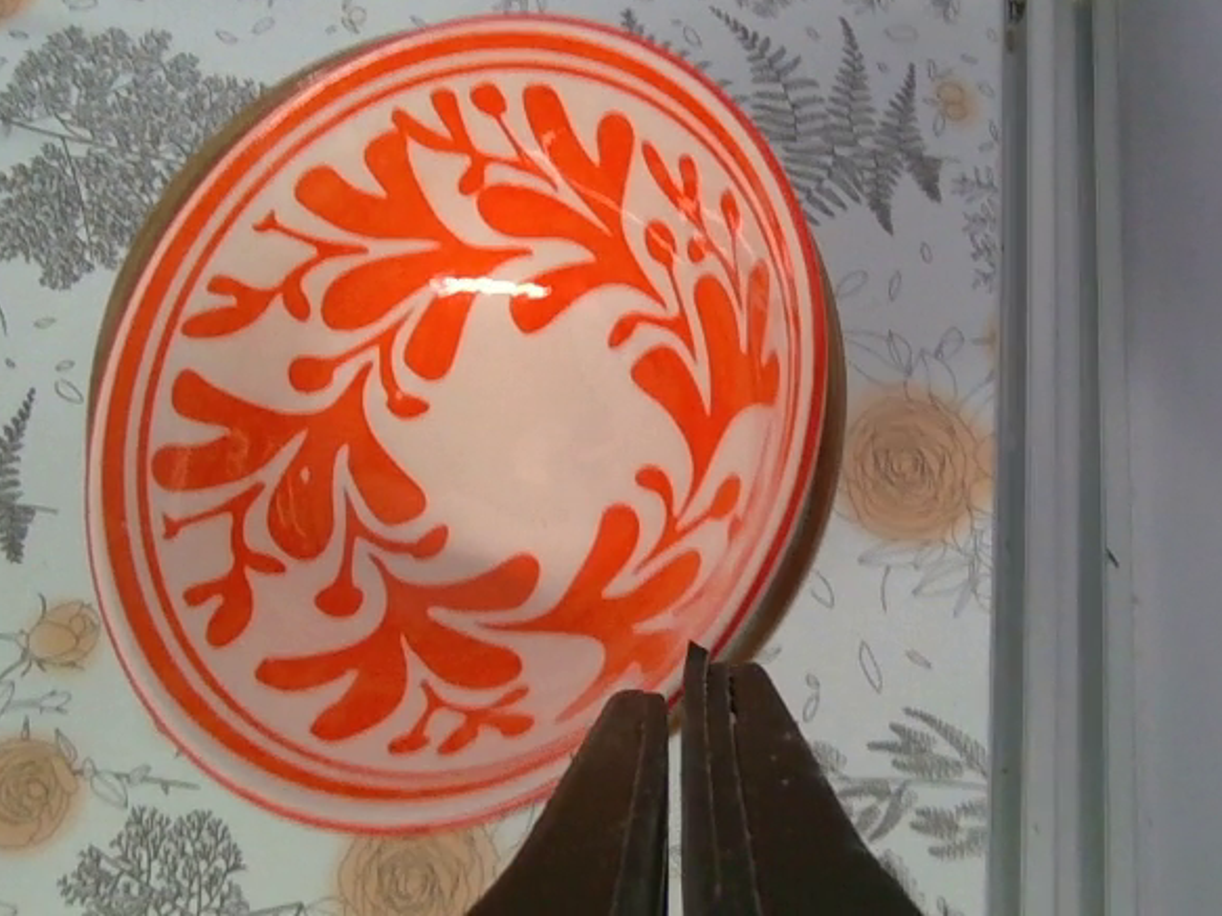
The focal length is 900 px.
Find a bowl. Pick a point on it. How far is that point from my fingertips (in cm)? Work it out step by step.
Where the fingertips would meet: pixel (674, 741), depth ≈ 9.5 cm
Bowl: pixel (470, 382), depth ≈ 16.2 cm
Forward = object depth − fingertip depth = 16.2 − 9.5 = 6.7 cm
Right of the fingertips ≈ -3.5 cm
Down from the fingertips ≈ -4.1 cm
Total distance = √(forward² + right² + down²) = √(6.7² + (-3.5)² + (-4.1)²) = 8.6 cm
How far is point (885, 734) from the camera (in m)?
0.241
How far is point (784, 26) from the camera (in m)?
0.296
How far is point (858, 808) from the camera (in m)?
0.236
